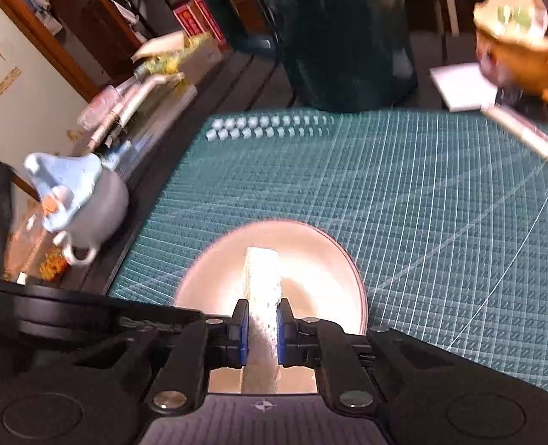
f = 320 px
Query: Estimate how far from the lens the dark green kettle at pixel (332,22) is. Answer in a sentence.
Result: It's roughly 9.4 in from the lens.
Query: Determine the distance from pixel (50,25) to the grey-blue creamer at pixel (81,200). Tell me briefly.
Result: Just about 119.7 in.
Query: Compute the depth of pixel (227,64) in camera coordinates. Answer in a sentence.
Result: It's about 19.6 in away.
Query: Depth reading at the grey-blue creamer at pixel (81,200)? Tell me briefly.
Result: Estimated at 11.8 in.
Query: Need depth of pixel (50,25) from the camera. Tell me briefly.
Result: Roughly 75.7 in.
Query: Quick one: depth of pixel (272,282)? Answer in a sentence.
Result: That's 5.2 in.
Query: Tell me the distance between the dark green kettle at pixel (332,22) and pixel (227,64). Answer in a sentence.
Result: It comes to 12.1 in.
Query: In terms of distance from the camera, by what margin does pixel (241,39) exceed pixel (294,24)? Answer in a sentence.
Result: Depth difference is 2.7 in.
